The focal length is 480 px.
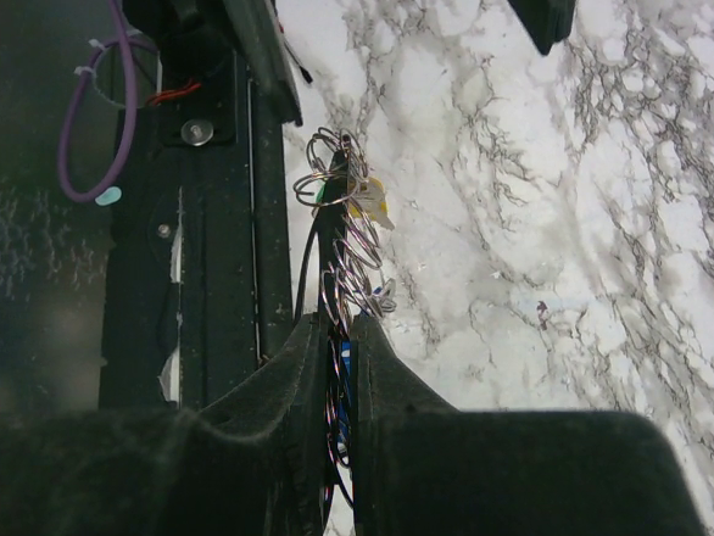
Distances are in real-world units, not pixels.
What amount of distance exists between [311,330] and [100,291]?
345 mm

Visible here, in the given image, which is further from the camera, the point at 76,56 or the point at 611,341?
the point at 76,56

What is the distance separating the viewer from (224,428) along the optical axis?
2.63 inches

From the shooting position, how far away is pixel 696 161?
1.466 ft

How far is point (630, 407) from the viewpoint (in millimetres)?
372

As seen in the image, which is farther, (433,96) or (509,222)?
(433,96)

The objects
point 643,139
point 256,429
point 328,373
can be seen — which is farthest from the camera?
point 643,139

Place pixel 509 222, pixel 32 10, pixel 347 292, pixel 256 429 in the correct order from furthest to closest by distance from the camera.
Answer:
1. pixel 32 10
2. pixel 509 222
3. pixel 347 292
4. pixel 256 429

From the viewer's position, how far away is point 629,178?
44.0 centimetres

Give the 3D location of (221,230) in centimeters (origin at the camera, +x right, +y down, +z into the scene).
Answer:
(-12.0, -3.3, 42.4)

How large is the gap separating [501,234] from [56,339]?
0.38m

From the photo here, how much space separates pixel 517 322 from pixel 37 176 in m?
0.45

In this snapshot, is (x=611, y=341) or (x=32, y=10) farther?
(x=32, y=10)

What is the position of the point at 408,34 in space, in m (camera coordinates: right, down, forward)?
(0.055, -0.246, 0.497)

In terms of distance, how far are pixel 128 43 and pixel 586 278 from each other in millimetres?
493

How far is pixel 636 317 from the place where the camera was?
0.40 metres

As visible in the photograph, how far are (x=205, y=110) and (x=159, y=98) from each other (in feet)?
0.16

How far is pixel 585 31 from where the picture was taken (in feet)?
1.64

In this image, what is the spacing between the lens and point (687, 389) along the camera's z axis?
0.38 m

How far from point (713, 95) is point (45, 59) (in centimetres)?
68.0

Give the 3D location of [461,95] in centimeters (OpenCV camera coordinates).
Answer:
(10.4, -17.2, 47.1)

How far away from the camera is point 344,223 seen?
16.5cm

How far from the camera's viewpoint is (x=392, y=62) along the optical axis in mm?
485
